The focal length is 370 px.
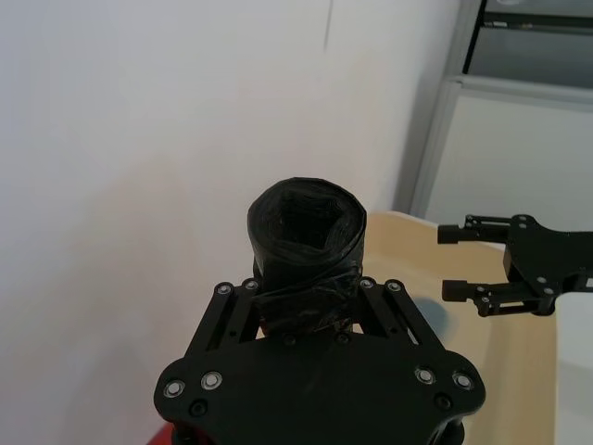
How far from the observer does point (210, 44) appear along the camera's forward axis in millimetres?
199

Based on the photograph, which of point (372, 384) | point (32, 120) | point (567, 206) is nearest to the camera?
point (372, 384)

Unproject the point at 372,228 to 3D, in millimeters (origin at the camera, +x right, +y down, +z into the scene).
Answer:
(108, 17, 534)

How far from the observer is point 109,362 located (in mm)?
212

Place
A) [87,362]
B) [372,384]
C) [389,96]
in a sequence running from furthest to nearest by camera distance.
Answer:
[389,96], [87,362], [372,384]

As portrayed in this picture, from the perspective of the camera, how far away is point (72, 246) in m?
0.167

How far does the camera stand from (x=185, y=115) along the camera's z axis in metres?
0.200

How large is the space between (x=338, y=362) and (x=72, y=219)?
133 millimetres

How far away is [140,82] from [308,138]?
190mm

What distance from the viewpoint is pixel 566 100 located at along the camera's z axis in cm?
77.4

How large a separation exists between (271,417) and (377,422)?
0.027 m

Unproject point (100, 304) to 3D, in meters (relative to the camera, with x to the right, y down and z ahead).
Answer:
(-0.105, 0.046, 0.192)

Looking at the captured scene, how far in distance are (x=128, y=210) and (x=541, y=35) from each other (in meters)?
1.074

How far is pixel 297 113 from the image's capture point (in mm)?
307

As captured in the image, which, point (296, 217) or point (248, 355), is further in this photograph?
point (296, 217)

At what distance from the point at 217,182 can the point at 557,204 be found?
890mm

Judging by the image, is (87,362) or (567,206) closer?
(87,362)

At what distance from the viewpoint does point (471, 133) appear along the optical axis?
0.869 metres

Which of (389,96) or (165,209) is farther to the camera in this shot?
(389,96)

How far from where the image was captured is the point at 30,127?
0.136m

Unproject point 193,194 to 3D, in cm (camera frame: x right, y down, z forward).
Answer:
(-6.5, -1.4, 22.6)

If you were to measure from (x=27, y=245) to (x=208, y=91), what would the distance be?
12.0 cm

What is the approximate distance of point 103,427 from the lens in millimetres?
224
